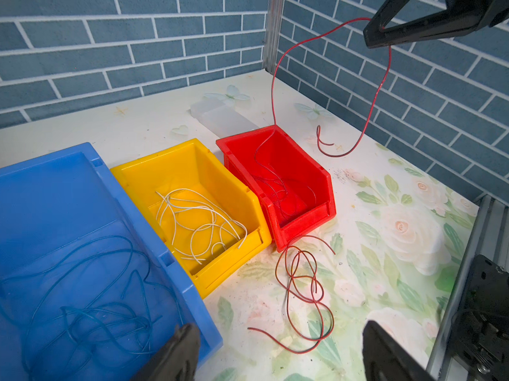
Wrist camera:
Q: Give me the side offset to the yellow plastic bin at x=185, y=165, measured from the fingertips. (in centimeters)
A: left 14.1
Q: Would a 59cm advance of the TCP along its approach vector fall short of the red plastic bin at x=297, y=203? Reply YES or NO.
A: NO
Q: Estimate the left/right move needed to align the gripper with the blue plastic bin at x=56, y=203. (in centimeters)
A: left 24.3
Q: How far in the gripper's pointing direction does the blue plastic bin at x=56, y=203 lie beyond the fingertips? (in centimeters) Leave out the unit.
A: 14.7
Q: Could you tell me how far to the left or right the red plastic bin at x=297, y=203 is from the fingers? (in centimeters)
A: right 3.2
